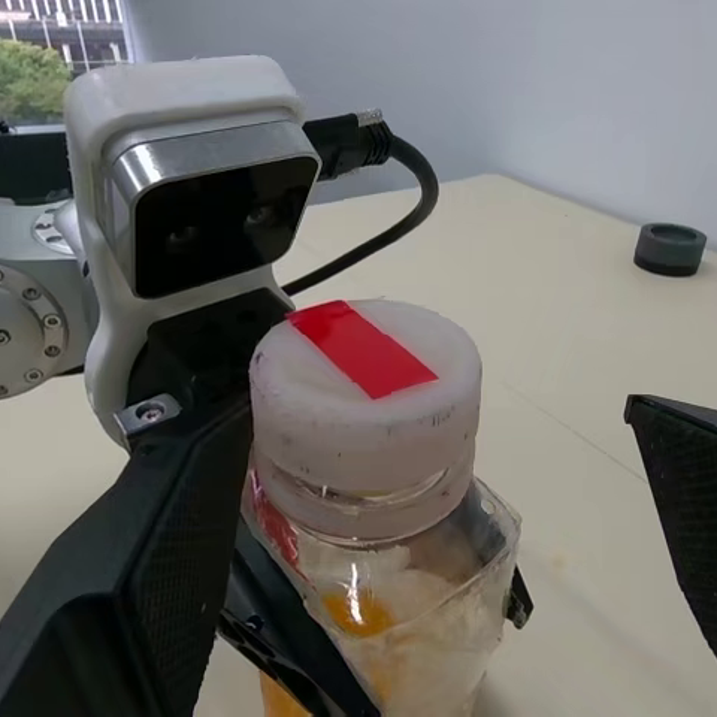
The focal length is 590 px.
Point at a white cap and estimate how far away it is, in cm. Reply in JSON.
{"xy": [339, 439], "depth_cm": 9.3}
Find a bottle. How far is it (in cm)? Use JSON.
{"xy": [366, 501], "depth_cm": 9.9}
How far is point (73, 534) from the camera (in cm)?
6.3
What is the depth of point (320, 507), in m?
0.102
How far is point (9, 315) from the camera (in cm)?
18.9
